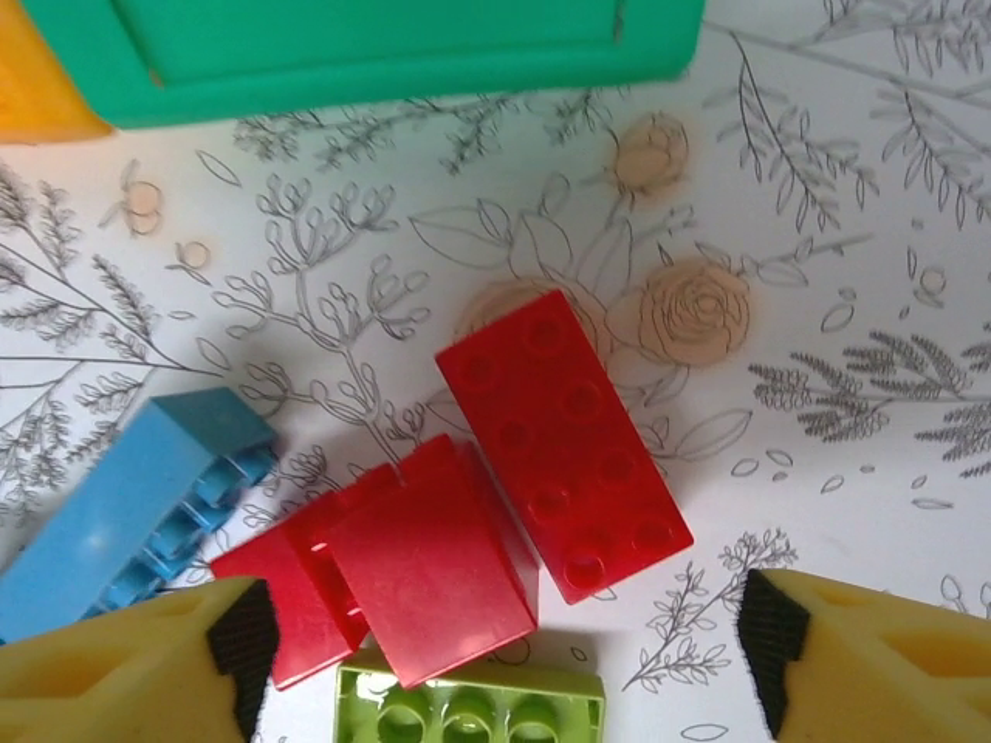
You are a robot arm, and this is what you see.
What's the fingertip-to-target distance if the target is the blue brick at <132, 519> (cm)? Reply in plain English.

Distance from the fingertips to the blue brick at <132, 519>: 8.6 cm.

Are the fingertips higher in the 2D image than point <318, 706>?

Yes.

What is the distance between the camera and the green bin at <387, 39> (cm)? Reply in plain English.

From the viewpoint of this photo, the green bin at <387, 39> is 11.3 cm away.

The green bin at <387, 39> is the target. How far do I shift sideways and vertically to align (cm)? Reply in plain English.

Lining up the fingers on the green bin at <387, 39> means moving them 2.2 cm to the left and 8.1 cm up.

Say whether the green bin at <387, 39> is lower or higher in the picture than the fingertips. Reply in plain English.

In the picture, the green bin at <387, 39> appears higher than the fingertips.

